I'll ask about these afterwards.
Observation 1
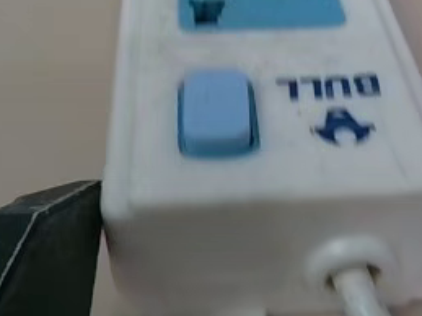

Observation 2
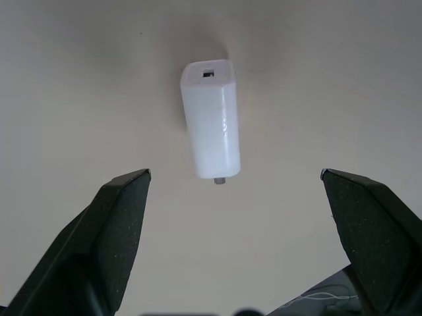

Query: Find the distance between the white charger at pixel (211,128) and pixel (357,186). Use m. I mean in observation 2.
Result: approx. 0.067 metres
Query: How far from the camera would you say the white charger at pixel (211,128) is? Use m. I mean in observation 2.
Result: approx. 0.124 metres
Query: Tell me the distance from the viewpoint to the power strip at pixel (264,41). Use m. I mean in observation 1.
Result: approx. 0.123 metres
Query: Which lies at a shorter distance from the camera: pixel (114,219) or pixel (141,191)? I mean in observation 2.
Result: pixel (114,219)
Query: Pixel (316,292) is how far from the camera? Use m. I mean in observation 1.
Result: approx. 0.115 metres
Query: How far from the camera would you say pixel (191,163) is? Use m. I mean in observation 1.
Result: approx. 0.101 metres
